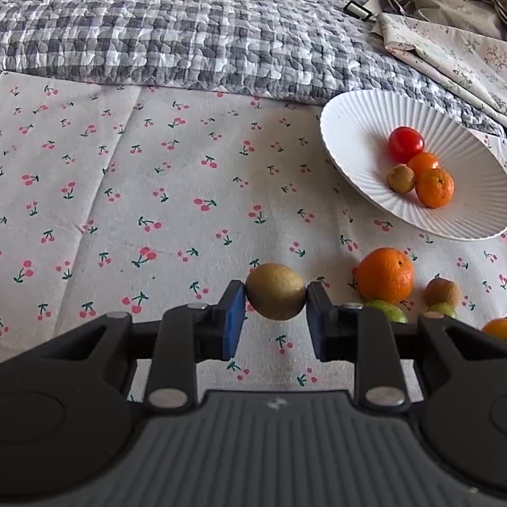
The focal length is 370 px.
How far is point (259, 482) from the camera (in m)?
0.04
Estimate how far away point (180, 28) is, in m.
0.39
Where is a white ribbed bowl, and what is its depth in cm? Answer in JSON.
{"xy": [356, 123], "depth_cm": 37.7}
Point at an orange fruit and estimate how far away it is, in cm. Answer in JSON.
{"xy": [384, 275], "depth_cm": 24.1}
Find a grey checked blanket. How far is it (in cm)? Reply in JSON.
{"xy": [188, 23], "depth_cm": 39.4}
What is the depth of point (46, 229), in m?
0.24
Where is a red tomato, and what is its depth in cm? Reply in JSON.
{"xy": [406, 141], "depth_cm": 36.2}
